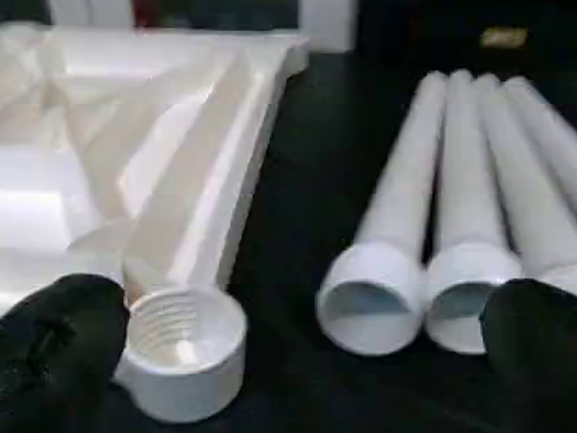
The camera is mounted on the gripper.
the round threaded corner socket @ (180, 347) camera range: 0.260 m
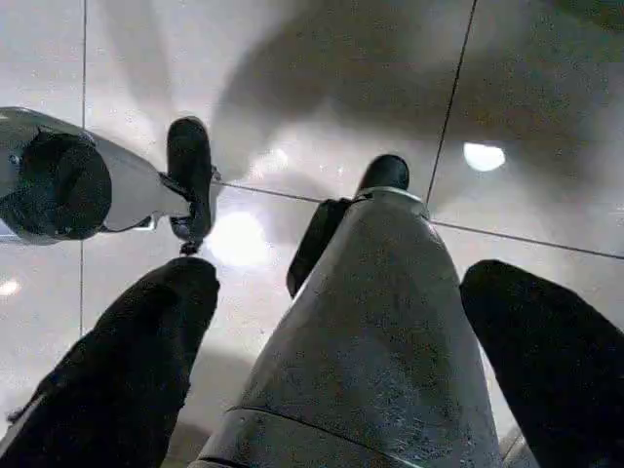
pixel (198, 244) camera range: 0.581 m
